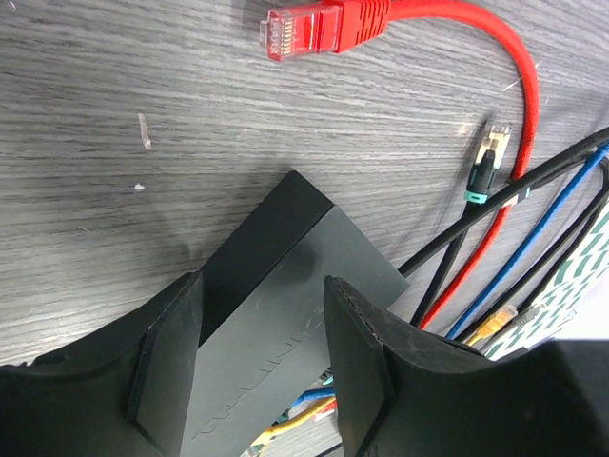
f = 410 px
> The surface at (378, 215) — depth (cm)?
It's about 20.9 cm away.
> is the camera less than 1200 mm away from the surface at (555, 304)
Yes.
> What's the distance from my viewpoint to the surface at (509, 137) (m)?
About 0.241 m from the camera.
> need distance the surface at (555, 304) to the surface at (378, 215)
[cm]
57.0 cm
